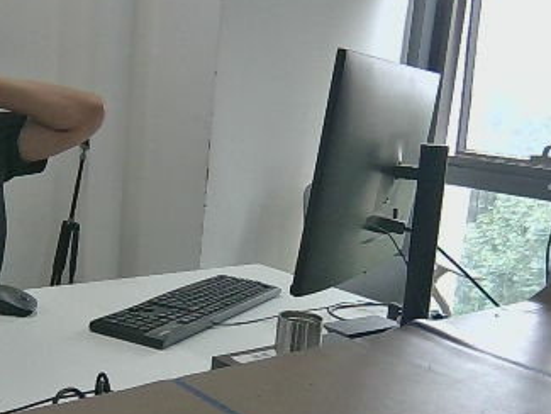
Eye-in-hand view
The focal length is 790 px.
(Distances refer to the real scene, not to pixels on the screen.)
The point at (175, 348) lies at a distance from the point at (384, 172) of about 402 millimeters.
As far as I can tell, the point at (351, 255) is 1148 millimeters from the camera.
The depth offset of the point at (211, 182) relative to the point at (422, 362) is 1363 millimeters.
As the crow flies, the point at (348, 175) to the point at (0, 133) is 658 millimeters.
The actual distance between the point at (422, 362) and the point at (351, 255) is close to 252 millimeters.
Depth-wise, of the point at (348, 175) and the point at (0, 133), the nearer is the point at (348, 175).
The distance between the camera and the point at (175, 348) comes out to 1150 millimeters.
The camera is separated from the point at (384, 172) by 1185 millimeters.
